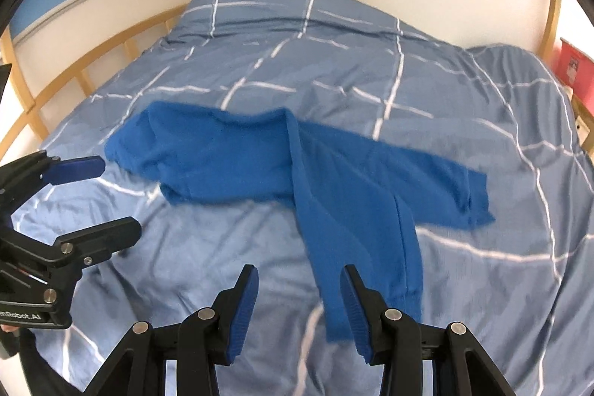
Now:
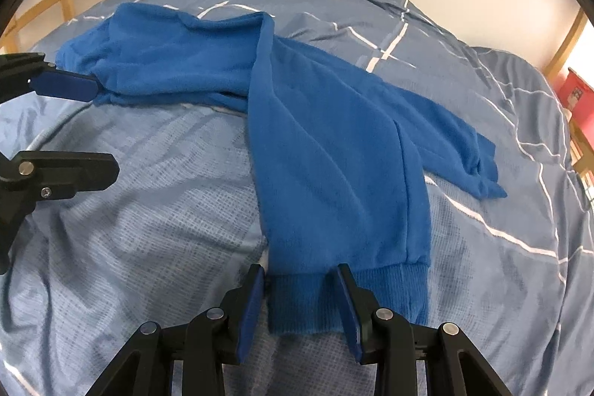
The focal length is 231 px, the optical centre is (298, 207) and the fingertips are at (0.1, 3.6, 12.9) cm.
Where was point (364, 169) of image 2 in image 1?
[376, 238]
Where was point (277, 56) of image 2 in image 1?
[305, 149]
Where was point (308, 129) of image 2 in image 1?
[336, 219]
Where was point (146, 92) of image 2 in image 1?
[218, 199]
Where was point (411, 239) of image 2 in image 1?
[409, 277]
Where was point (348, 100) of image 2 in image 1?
[360, 188]
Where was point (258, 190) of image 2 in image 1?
[312, 262]
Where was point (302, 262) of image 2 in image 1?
[340, 302]
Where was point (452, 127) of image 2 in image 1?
[445, 175]
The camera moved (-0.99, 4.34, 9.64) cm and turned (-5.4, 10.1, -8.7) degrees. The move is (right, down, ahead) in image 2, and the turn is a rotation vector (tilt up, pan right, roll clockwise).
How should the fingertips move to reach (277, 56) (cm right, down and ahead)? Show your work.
Match in image 1: (305, 149)
Lens distortion: too large to triangulate
Depth by eye ~ 18.5 cm
Right of the camera ~ -2.0 cm
Down from the camera ~ -14.3 cm
Offset = (right, down, depth) - fingertips = (-2.0, -14.3, 18.5) - (0.1, 3.6, 12.9) = (-2.1, -17.9, 5.6) cm
Is that point where the fingertips would close? no
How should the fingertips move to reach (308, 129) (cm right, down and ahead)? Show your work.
Match in image 1: (336, 219)
Lens distortion: small
With the camera's turn undone = (336, 219) rotated by (5.4, -10.1, 8.7) degrees = (294, 200)
Disparity in y = 200 - 129 = 71 px
Pixels from centre = 200 - 207 = -7 px
Depth = (focal length * move down - pixels from centre * move ahead) / disparity = (231 * 4.34 - (-7) * 9.64) / 71 = (1002.54 - (-67.48)) / 71 = 1070.02 / 71 = 15.1 cm
Right of the camera ~ 0.7 cm
Down from the camera ~ -5.3 cm
Offset = (right, down, depth) - fingertips = (0.7, -5.3, 15.1) - (0.1, 3.6, 12.9) = (0.6, -8.9, 2.2) cm
Is that point where the fingertips would close? no
